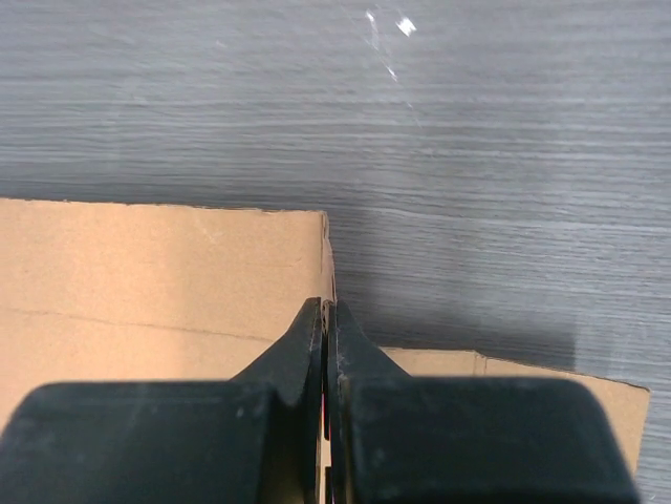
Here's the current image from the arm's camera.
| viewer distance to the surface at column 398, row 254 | 0.212 metres |
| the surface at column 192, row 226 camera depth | 0.194 metres |
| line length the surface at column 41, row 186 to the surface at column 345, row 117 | 0.192 metres |
